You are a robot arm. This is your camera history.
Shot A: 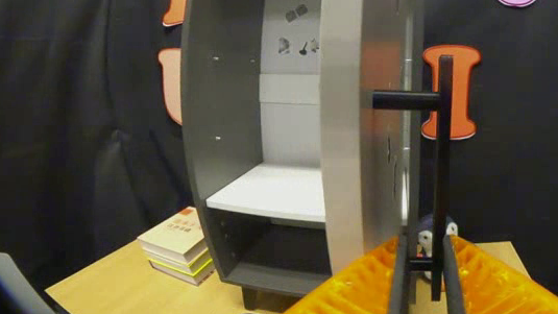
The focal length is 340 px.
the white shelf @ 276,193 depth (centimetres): 61.7
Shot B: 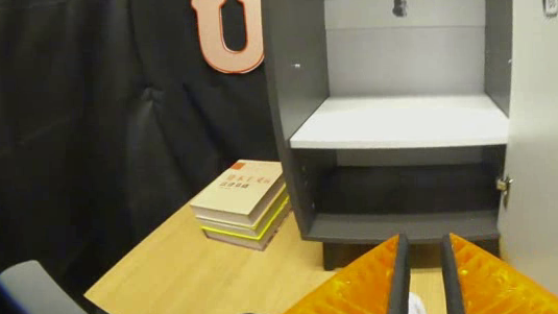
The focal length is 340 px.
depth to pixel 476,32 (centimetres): 55.5
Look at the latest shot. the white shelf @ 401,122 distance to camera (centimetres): 49.8
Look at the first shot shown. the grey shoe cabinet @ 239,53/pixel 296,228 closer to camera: grey shoe cabinet @ 239,53
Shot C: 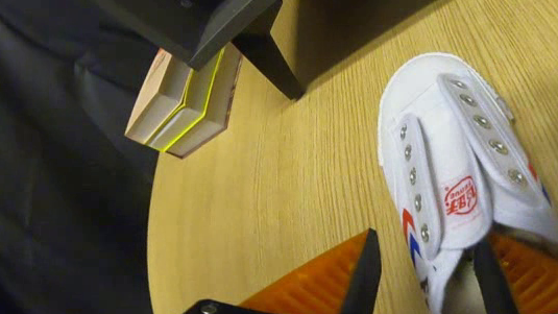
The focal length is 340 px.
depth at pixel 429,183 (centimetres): 14.6
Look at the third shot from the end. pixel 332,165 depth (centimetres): 14.0
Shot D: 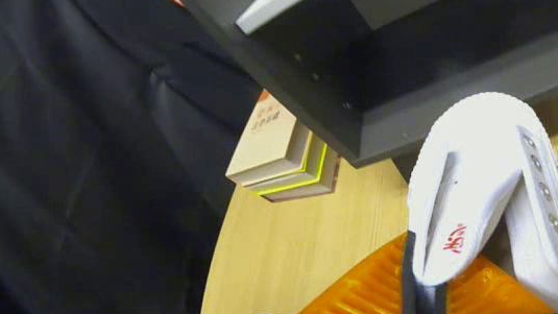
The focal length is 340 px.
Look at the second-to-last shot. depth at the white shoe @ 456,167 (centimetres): 14.1
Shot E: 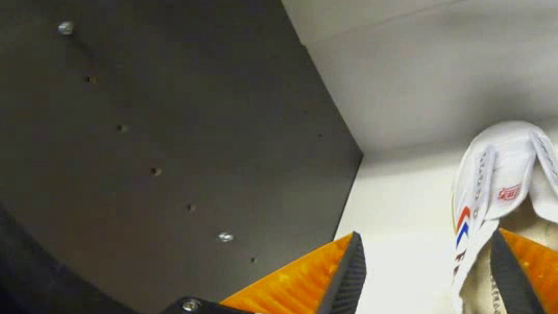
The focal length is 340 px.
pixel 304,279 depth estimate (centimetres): 11.7
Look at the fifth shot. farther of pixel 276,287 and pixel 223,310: pixel 276,287
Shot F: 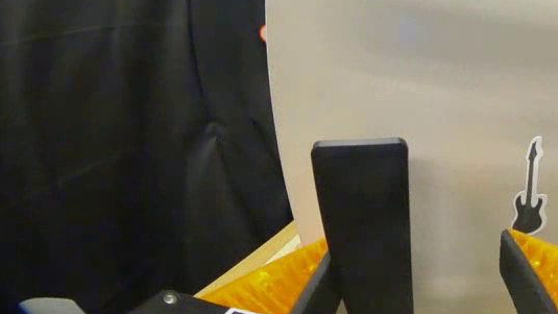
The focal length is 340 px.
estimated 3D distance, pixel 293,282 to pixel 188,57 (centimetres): 98.1
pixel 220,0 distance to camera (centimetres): 93.5
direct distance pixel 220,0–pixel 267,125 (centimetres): 45.6
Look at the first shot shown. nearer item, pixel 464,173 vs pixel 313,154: pixel 313,154
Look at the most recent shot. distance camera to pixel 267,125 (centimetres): 105.7
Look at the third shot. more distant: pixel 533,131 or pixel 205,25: pixel 205,25
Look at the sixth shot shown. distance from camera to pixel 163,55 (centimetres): 93.5
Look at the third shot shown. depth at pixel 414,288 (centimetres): 18.3
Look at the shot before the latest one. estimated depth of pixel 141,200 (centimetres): 25.9
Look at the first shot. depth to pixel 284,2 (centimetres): 67.9
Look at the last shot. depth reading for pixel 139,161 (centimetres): 96.5
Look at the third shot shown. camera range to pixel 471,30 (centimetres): 20.2
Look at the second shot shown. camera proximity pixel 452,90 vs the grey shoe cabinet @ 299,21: grey shoe cabinet @ 299,21
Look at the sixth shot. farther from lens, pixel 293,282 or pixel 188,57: pixel 188,57
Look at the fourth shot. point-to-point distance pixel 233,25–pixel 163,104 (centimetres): 75.5
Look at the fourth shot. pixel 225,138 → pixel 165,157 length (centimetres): 20.5
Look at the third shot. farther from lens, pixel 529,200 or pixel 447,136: pixel 447,136
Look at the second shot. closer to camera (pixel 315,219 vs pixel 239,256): pixel 315,219
